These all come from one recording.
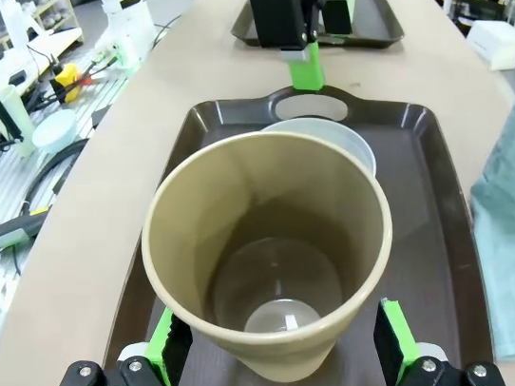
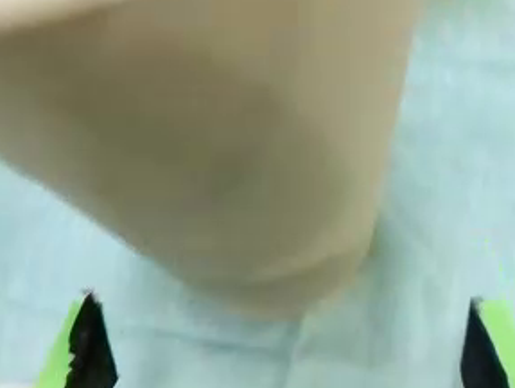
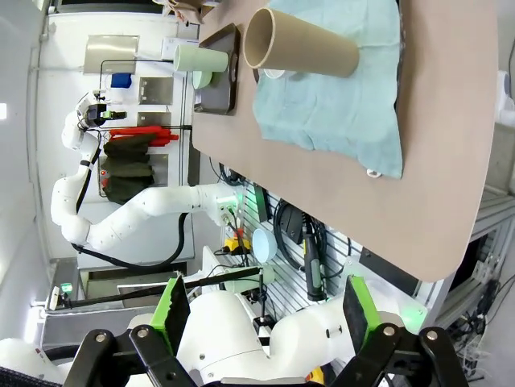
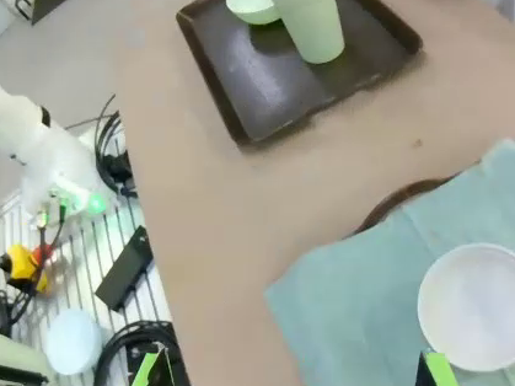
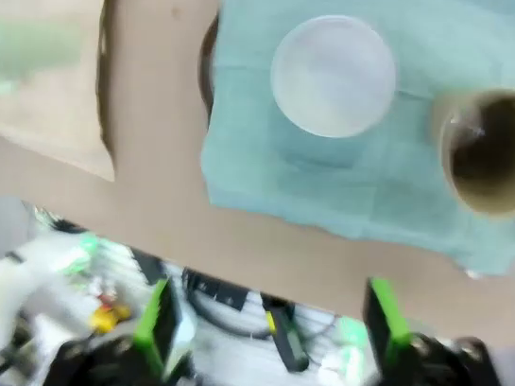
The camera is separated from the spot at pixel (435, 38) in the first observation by 20.7 inches.
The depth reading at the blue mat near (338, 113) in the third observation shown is 17.4 inches.
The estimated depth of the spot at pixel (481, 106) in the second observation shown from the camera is 8.1 inches.
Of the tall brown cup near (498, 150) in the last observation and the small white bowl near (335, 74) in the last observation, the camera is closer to the tall brown cup.
